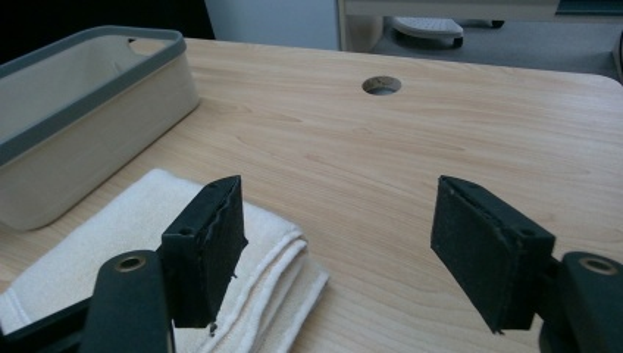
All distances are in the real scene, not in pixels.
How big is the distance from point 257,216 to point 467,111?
261mm

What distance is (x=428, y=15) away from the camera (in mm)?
1226

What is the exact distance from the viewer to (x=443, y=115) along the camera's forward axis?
1.106 ft

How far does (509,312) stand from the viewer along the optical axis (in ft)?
0.23

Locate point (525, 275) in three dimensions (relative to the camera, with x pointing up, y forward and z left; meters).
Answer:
(-0.021, 0.066, -0.045)

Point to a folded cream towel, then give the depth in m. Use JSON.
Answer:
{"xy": [110, 243], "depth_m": 0.199}

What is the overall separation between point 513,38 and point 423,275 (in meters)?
1.86

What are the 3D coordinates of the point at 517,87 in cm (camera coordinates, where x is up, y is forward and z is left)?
(10.2, 35.8, -23.5)

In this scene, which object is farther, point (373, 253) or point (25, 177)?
point (25, 177)

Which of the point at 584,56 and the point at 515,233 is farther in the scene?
the point at 584,56

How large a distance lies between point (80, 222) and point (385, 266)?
27.3cm

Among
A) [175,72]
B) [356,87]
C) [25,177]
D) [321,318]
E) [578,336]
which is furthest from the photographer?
[356,87]

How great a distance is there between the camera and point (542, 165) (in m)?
0.27

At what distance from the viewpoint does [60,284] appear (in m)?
0.18

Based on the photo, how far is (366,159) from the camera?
30.2 centimetres

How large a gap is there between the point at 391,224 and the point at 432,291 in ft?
0.19

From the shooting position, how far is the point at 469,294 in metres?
0.08

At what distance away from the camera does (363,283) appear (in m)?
0.21
